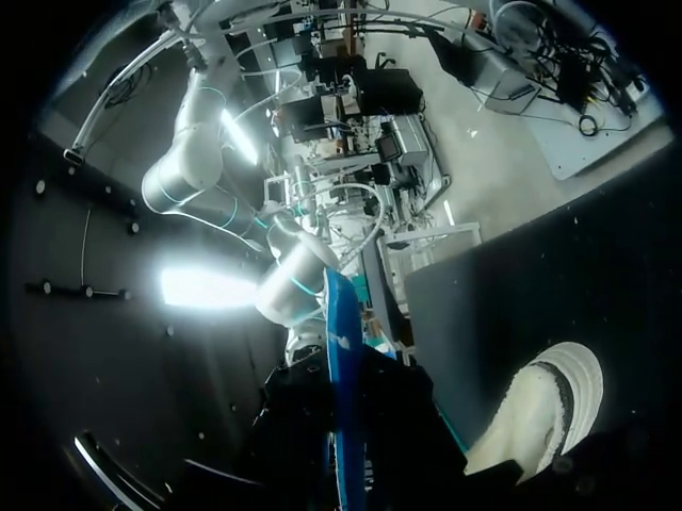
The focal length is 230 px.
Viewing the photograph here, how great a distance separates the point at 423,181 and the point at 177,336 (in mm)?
2797

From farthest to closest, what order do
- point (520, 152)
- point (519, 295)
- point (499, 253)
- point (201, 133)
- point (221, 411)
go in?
point (221, 411), point (520, 152), point (201, 133), point (499, 253), point (519, 295)

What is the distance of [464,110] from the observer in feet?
3.38

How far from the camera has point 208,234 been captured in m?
2.46

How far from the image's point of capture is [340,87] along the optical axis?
1877 millimetres

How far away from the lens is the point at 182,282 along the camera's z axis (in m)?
1.66

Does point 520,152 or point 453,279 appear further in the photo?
point 520,152

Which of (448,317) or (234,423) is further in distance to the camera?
(234,423)

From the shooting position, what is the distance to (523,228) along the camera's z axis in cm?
15.6

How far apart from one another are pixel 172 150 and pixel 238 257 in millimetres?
3041

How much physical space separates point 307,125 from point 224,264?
207.1cm

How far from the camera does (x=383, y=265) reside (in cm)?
124.7

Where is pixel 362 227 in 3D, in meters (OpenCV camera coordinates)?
(0.251, -0.524, 3.534)

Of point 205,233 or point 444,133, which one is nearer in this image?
point 444,133

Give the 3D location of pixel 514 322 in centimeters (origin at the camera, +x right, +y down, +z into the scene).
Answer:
(17.2, 6.4, 18.0)

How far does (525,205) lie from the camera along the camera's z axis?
79.7cm

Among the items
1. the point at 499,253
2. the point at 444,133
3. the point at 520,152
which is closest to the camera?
the point at 499,253

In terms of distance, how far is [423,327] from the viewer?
0.55 metres

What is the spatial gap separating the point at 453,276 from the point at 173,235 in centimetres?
254.3

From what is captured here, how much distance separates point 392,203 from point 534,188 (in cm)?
207.4

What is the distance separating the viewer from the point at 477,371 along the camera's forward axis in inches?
10.24

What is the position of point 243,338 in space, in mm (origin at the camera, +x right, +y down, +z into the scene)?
(-1474, 1106, 2846)

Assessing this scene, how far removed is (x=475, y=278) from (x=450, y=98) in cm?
149.9
